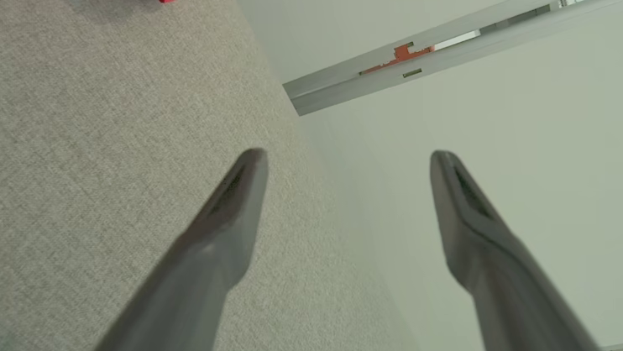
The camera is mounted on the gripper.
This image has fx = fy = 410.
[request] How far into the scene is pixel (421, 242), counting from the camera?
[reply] Roughly 37.5 inches.
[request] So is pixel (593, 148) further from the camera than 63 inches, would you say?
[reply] No.
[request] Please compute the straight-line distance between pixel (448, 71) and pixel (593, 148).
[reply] Roughly 12.9 inches.
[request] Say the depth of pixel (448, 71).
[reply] Roughly 27.8 inches.
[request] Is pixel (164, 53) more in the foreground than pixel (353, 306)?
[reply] Yes.
